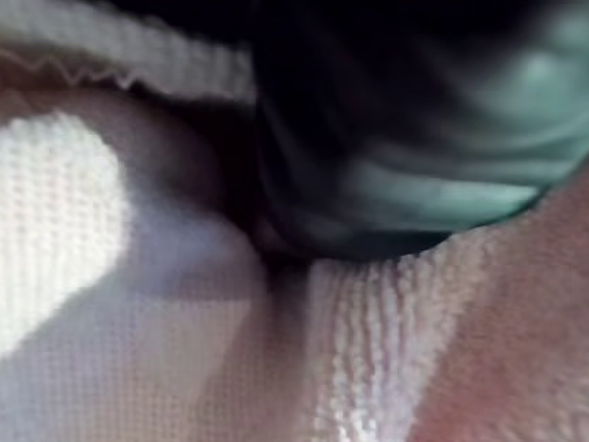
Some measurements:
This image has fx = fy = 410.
**Question:** More than 3.8 cm between the camera and the spot at 525,321? (Y/N)
**Answer:** Y

**Question:** In the actual world, the spot at 525,321 is how far from the spot at 380,227 in cm? Number only.
**Answer:** 3.7

**Question:** Could you estimate how far the spot at 250,8 is from the camera in cm? Number only.
**Answer:** 7.0

**Question:** I want to know how far the spot at 33,192 is from the camera. [cm] Number only.
**Answer:** 7.1

**Question:** How far apart, point to point, are the spot at 327,34 and the spot at 531,89 in cm? Number only.
**Answer:** 3.1

**Question:** camera to the spot at 573,214 distance pls
[cm] Number only.
**Answer:** 7.7

